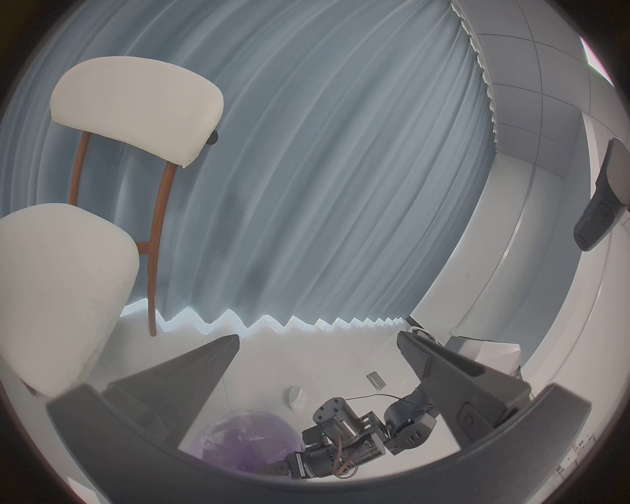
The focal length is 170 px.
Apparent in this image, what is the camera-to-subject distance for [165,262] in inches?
16.51

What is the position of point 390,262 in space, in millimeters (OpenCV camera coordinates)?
(501, 68, 1066)

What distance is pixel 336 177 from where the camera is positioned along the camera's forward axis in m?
0.565

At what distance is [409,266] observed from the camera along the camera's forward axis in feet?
3.973

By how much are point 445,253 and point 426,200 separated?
3.020 ft

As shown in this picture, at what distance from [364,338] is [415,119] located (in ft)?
4.710

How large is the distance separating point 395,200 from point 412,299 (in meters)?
1.280

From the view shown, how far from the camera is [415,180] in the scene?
794 mm

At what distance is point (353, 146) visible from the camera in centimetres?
52.9

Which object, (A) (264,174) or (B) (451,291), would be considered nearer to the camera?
(A) (264,174)

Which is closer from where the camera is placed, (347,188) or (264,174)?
(264,174)

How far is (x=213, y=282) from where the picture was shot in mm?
549

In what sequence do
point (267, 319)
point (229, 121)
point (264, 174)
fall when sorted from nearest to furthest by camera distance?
point (229, 121), point (264, 174), point (267, 319)

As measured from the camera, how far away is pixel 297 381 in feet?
2.123

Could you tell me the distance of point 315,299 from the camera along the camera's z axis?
0.931 meters

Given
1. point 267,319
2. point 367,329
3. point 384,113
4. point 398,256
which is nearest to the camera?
point 384,113

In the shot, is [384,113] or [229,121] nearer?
[229,121]

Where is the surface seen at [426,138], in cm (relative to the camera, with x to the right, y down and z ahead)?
(58.5, -59.6, 68.5)

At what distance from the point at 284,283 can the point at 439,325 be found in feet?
6.271

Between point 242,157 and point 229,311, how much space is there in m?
0.655

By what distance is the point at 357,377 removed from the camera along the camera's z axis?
798mm

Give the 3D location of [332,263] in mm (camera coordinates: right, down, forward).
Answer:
(88, 53, 834)

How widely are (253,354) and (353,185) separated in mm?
860
